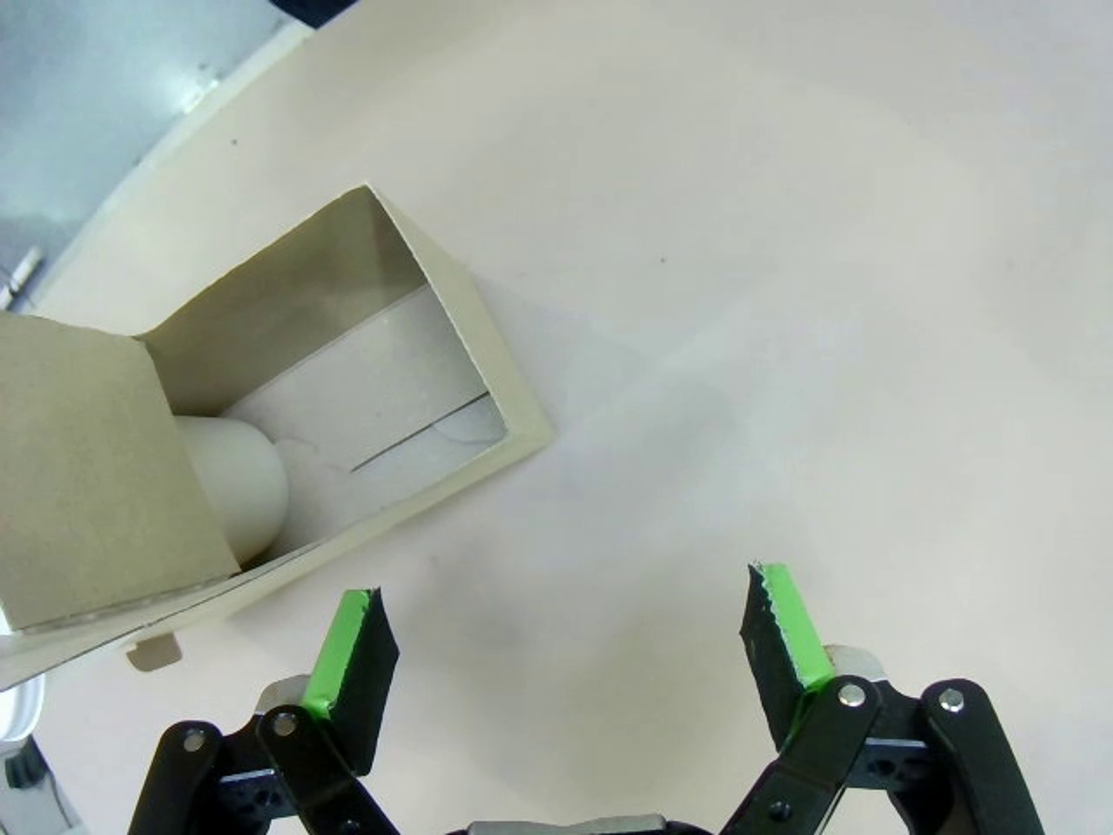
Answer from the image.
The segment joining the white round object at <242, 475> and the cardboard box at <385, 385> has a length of 69 mm.
